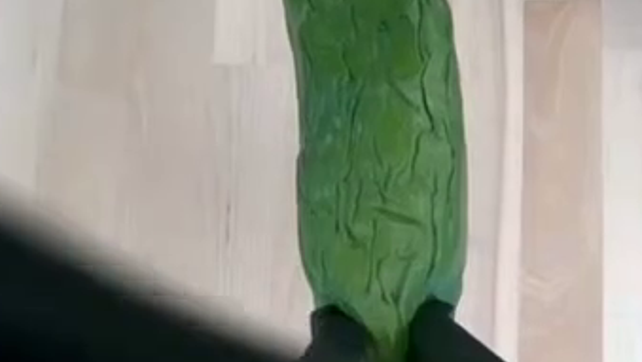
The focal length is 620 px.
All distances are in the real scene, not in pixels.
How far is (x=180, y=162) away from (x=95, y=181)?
51 millimetres

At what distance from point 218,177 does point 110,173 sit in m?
0.063

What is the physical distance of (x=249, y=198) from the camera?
355mm

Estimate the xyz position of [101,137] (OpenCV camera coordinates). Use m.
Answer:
(-0.130, -0.025, 0.361)

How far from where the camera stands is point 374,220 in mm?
101

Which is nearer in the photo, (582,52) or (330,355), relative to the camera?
(330,355)

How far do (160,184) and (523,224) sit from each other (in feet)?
0.697

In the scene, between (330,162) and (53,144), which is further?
(53,144)

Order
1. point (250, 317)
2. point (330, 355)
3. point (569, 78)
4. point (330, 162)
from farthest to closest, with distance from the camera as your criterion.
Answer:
point (569, 78) > point (250, 317) > point (330, 162) > point (330, 355)

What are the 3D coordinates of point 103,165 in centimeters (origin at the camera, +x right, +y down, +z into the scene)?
(-12.8, -0.8, 35.6)

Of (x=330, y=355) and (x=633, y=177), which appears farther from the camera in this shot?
(x=633, y=177)

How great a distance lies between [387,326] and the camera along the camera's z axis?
0.093 m

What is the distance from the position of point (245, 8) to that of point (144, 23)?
0.062m

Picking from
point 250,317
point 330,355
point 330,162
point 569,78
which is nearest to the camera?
point 330,355

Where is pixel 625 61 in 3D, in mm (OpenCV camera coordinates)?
(186, -72, 388)

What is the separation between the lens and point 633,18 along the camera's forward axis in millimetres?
396

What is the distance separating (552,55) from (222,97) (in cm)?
20.2

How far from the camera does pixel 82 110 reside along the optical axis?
1.196 ft

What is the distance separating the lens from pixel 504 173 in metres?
0.366

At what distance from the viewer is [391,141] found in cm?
10.6

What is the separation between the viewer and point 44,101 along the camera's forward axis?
365mm

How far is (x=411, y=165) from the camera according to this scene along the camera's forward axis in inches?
4.11

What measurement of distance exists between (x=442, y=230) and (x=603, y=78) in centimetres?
32.8
